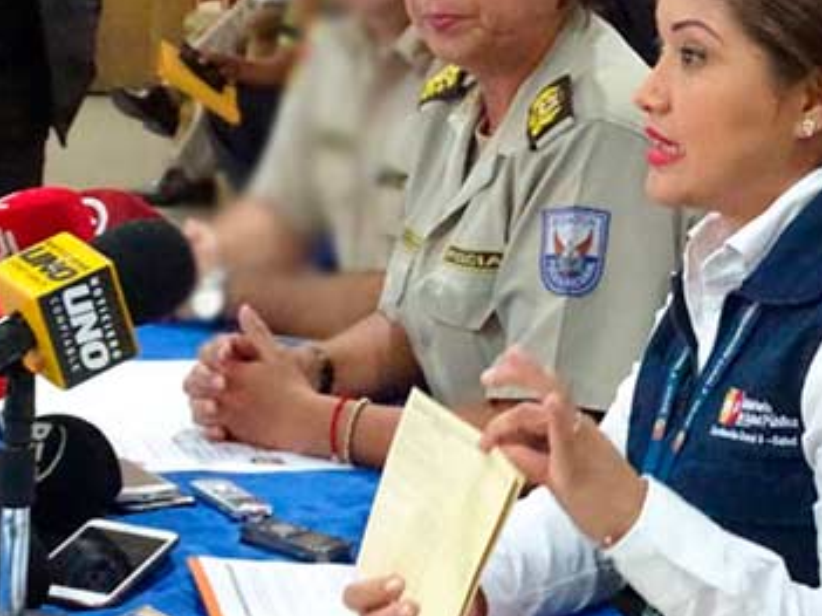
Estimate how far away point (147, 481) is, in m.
2.974
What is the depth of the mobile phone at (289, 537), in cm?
286.5
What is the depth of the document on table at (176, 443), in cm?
318.5
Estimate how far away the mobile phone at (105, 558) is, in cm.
276.6
